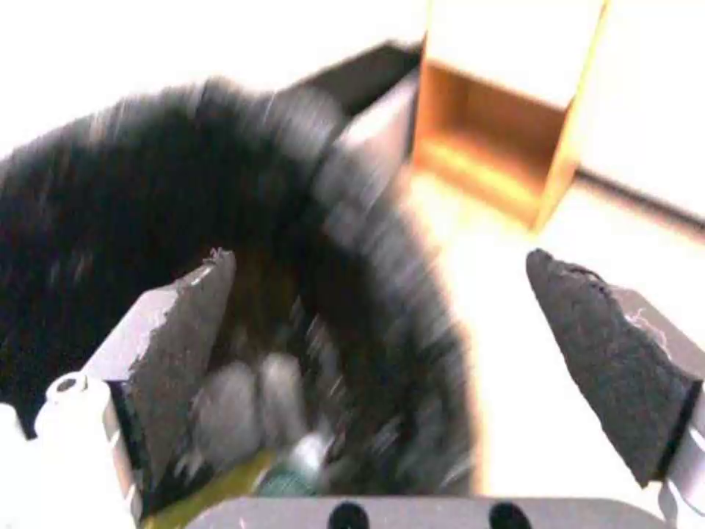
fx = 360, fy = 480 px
How far away from the viewer does the spot at <156, 59> sit (metres)?
=> 0.511 m
How far away from the viewer does the spot at <95, 57> sit (metres)?
=> 0.458 m
How far away from the viewer does the spot at <143, 48> sit (metres)?
=> 0.496 m
How far away from the viewer does the spot at <235, 29> sit (metres)?
=> 0.589 m
How far away from the viewer does the spot at <333, 28> sit (metres)?
=> 0.729 m
How far away from the viewer does the spot at <4, 310> sit (metres)?
=> 0.179 m
